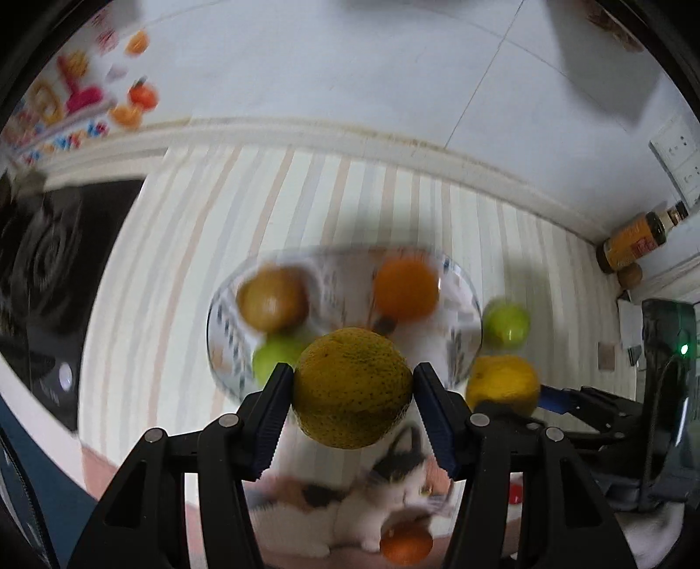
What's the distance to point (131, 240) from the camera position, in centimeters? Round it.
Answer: Depth: 27 centimeters.
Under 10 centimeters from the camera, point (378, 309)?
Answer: no
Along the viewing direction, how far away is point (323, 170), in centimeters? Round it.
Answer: The camera is 33 centimeters from point (323, 170).
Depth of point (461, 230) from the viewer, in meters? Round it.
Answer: Somewhere near 0.33 meters.
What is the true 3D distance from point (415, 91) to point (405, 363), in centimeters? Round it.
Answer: That's roughly 29 centimeters.
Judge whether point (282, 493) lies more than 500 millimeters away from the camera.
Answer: no
